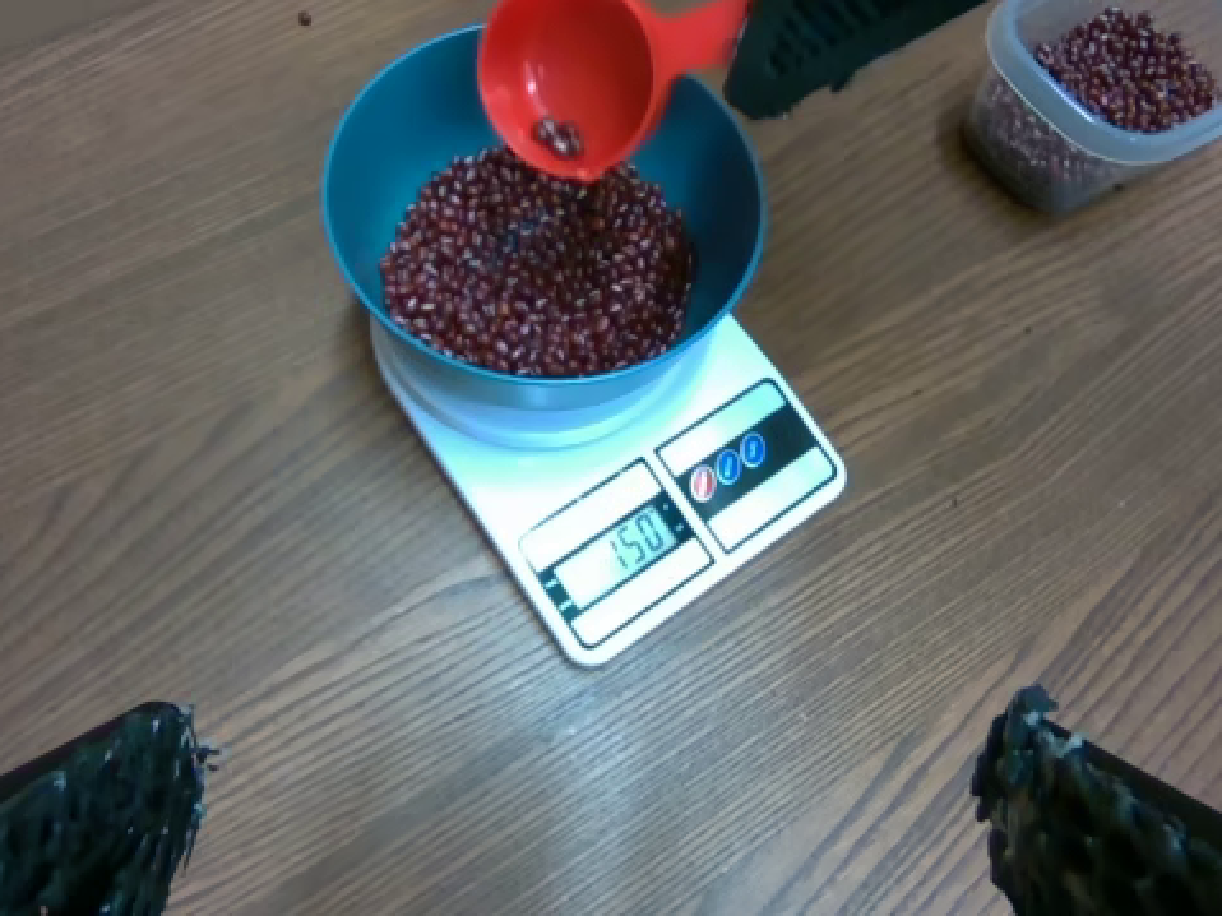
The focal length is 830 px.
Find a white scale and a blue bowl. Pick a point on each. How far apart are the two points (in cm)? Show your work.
White scale: at (631, 496), depth ≈ 35.6 cm
Blue bowl: at (414, 123), depth ≈ 34.5 cm
Gap in the image plane ≈ 18.0 cm
Depth gap = 35.6 − 34.5 = 1.1 cm
Straight-line distance = √(gap in the image plane² + depth gap²) = √(18.0² + 1.1²) = 18.0 cm
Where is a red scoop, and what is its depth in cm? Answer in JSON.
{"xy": [585, 57], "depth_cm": 27.1}
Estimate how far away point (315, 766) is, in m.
0.324
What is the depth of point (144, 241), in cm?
40.2
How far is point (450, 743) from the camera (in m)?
0.332
